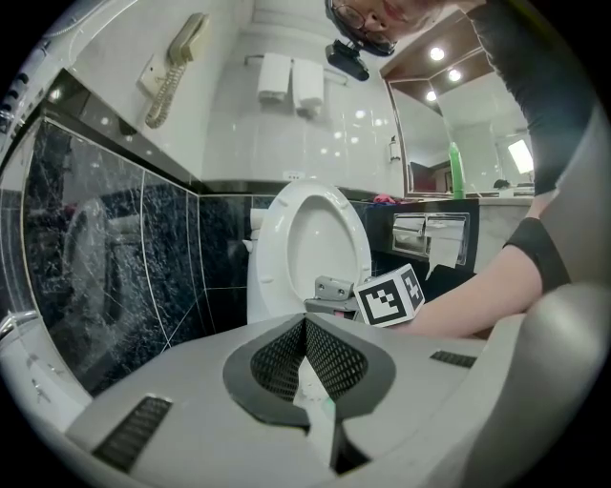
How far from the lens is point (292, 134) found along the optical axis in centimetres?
58.3

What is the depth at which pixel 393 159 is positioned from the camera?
71.9 centimetres

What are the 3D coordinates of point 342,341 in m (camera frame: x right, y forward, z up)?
(0.021, 0.066, -0.054)

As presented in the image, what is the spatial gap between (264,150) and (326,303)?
2.085 feet

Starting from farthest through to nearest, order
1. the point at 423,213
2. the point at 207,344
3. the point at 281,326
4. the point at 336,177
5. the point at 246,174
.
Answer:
the point at 336,177 > the point at 246,174 > the point at 423,213 > the point at 281,326 > the point at 207,344

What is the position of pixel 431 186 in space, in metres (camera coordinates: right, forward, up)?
(0.857, 0.735, 0.364)

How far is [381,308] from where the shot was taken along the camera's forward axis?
163 mm

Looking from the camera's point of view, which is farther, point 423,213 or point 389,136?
point 389,136

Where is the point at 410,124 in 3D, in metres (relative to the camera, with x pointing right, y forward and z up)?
(0.795, 0.735, 0.862)

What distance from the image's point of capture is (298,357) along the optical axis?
0.087m

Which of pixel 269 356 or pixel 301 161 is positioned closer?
pixel 269 356

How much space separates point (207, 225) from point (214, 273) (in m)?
0.207

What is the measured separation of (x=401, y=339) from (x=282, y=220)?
344mm

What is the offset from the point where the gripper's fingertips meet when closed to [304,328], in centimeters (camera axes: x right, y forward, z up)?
(-0.7, -1.4, -1.1)

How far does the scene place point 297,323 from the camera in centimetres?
9.1

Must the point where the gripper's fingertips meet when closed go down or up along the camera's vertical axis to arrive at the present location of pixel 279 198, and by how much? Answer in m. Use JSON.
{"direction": "up", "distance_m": 0.171}

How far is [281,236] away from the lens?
357mm

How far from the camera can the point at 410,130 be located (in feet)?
2.432

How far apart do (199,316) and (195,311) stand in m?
0.040

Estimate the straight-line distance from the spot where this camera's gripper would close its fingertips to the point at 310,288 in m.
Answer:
0.316

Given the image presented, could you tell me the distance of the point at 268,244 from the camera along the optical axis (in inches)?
13.90

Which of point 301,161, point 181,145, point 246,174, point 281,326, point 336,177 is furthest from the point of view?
point 336,177

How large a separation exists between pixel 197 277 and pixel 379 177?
1045 millimetres

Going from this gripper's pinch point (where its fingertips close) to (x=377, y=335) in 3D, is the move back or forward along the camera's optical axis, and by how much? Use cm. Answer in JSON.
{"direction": "back", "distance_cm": 4.1}

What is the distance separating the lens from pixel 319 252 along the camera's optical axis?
44.2cm

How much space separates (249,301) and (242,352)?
463mm

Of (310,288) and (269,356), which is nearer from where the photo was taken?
(269,356)
